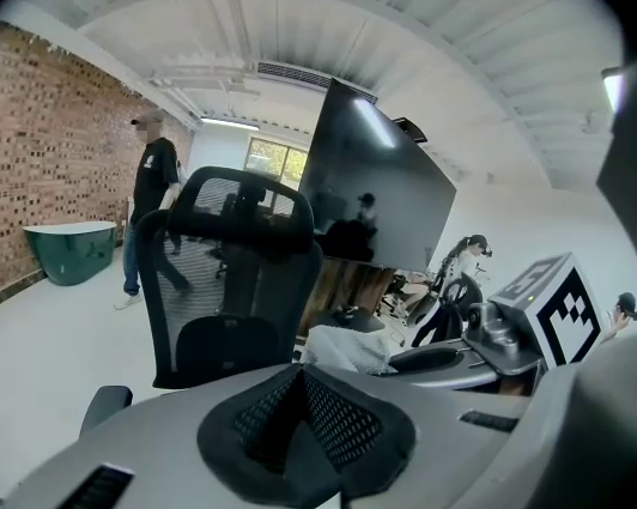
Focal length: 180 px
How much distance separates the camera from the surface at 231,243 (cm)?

43.2 centimetres

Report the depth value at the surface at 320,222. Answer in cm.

83.3 centimetres

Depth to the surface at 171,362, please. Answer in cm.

35.4 centimetres

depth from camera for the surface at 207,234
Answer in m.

0.388 metres

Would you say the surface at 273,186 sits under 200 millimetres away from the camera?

no

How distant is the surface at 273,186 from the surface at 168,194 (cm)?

119.4 centimetres

